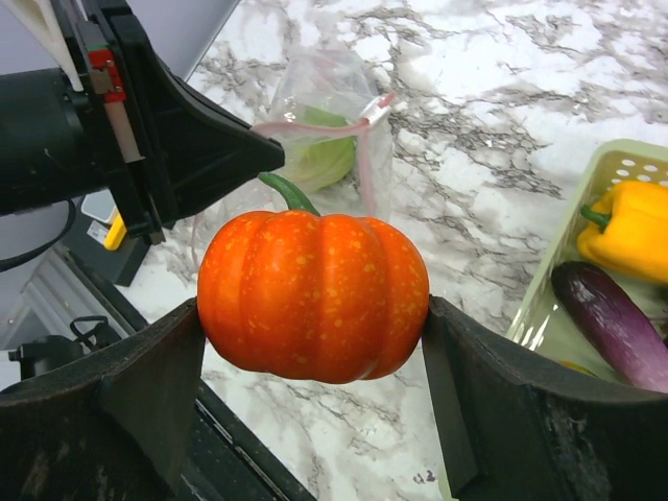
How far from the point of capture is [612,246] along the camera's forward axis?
29.9cm

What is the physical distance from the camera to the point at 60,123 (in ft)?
0.547

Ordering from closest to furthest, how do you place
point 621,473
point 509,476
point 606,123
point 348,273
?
point 621,473, point 509,476, point 348,273, point 606,123

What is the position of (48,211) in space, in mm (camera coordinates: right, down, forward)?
(-455, -66, 637)

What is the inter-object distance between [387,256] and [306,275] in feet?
0.088

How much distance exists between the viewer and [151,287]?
55.7 centimetres

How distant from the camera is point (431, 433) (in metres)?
0.378

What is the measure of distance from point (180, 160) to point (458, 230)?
288 mm

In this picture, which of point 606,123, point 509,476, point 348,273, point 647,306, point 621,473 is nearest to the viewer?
point 621,473

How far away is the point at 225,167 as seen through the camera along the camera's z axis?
23.6 cm

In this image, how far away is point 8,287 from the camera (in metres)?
0.644

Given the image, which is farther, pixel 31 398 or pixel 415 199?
pixel 415 199

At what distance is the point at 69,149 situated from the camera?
0.560ft

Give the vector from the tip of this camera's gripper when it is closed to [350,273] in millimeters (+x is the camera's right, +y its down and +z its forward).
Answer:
(9, -14, -35)

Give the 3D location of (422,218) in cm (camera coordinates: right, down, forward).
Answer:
(8.9, -3.7, 43.2)

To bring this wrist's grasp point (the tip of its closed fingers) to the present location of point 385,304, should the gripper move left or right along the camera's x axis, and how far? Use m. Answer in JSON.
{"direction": "right", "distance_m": 0.020}

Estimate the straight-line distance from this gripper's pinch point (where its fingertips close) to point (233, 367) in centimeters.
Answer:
36.6

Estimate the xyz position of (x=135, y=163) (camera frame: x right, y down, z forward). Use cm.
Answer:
(-9.6, -4.3, 19.4)

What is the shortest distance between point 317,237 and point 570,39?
0.443 metres

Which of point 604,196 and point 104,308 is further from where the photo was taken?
point 104,308

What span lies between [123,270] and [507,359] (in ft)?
1.904

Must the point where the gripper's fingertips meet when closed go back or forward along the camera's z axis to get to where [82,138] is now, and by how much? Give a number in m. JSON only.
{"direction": "forward", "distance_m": 0.023}

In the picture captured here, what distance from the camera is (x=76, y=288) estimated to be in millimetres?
618

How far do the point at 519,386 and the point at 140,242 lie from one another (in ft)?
1.910

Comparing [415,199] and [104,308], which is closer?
[415,199]

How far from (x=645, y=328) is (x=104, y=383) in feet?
1.118

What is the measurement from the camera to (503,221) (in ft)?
1.309
